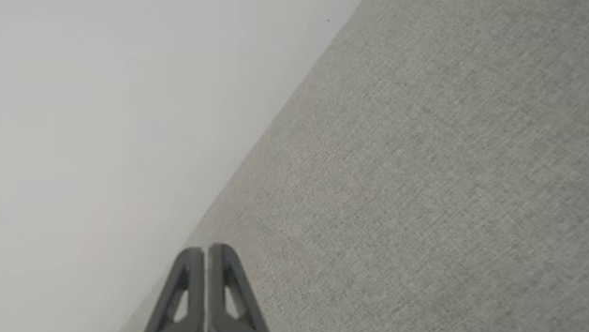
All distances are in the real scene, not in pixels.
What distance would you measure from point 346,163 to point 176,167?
367 mm

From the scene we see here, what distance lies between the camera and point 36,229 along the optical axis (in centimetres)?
55.7

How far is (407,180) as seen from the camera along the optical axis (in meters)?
0.241

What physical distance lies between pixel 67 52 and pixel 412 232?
0.466 m

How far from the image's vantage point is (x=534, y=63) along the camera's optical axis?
22.0 centimetres

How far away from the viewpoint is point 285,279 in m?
0.278

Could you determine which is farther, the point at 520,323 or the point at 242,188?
the point at 242,188

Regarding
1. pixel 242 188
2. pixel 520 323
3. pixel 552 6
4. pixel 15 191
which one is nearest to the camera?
pixel 520 323

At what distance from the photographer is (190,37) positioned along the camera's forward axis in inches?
22.20

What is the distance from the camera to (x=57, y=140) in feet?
1.755

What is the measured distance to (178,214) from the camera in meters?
0.633

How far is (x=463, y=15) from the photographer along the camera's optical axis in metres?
0.274

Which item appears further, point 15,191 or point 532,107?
point 15,191

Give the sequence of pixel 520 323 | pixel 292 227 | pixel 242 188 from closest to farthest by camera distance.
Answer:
pixel 520 323 < pixel 292 227 < pixel 242 188

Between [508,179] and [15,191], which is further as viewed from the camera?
[15,191]

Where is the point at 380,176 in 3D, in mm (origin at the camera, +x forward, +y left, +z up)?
(260, -44, -6)

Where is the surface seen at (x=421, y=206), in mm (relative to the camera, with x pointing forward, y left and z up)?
(225, -56, -19)

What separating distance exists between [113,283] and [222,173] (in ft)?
0.746

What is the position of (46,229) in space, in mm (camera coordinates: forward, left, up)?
(562, 326, -81)

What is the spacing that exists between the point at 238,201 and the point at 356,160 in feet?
0.490

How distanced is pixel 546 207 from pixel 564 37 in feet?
0.249

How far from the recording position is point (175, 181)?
61.4 cm

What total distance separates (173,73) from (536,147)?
45.2 centimetres
